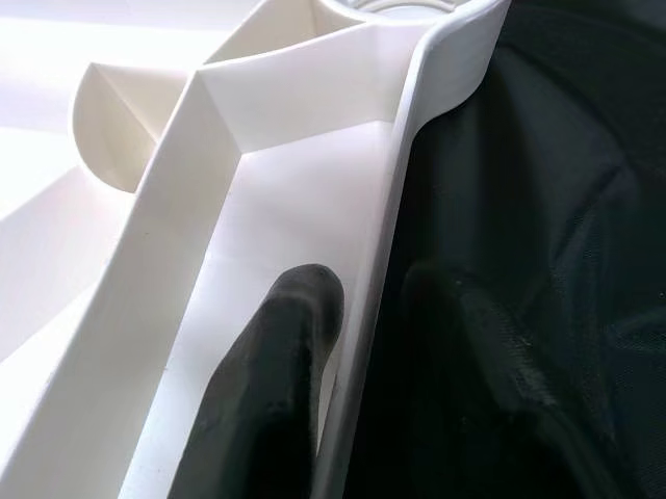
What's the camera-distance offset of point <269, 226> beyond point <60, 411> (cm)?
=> Around 5.2 centimetres, I think.
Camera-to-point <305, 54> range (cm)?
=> About 12.9 centimetres from the camera.
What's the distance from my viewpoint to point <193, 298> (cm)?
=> Estimated at 13.4 centimetres.
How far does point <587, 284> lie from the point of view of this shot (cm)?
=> Its depth is about 10.5 centimetres.
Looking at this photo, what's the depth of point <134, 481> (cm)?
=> Looks like 10.6 centimetres.
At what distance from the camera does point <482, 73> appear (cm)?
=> Roughly 14.7 centimetres.
